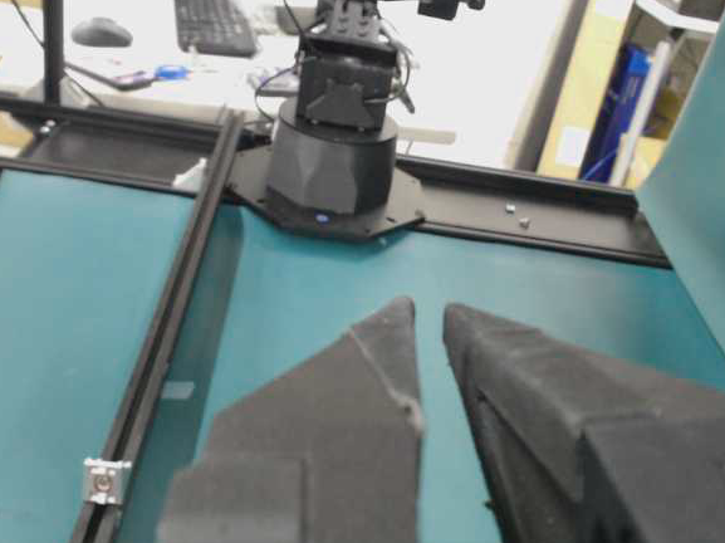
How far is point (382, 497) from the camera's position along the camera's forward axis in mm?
61

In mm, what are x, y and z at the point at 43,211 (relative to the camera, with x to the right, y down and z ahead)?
(-295, -55, 750)

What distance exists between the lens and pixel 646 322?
77.1 cm

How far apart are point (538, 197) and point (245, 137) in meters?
0.354

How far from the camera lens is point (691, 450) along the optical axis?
6.6 cm

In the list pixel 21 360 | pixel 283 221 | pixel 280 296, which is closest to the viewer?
pixel 21 360

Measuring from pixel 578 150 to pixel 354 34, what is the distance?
1.686 metres

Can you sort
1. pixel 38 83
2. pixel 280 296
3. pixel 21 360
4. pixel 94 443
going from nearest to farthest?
pixel 94 443, pixel 21 360, pixel 280 296, pixel 38 83

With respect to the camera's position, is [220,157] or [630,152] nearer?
[220,157]

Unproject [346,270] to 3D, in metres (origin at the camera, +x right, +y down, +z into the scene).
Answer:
(-0.015, -0.001, 0.754)

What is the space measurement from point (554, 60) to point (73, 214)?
1720 millimetres

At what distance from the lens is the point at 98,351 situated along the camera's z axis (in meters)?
0.591

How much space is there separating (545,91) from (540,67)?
7.0 cm

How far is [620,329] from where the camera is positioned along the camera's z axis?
75.1 cm

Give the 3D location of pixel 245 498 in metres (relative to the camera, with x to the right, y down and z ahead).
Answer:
(-0.009, 0.017, 0.060)

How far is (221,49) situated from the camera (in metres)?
1.318

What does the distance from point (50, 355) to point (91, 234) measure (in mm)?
180

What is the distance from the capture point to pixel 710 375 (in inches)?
28.01

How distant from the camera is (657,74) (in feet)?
7.052

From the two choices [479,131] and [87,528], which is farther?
[479,131]

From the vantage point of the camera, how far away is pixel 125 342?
1.987 feet

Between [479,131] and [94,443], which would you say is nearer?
[94,443]
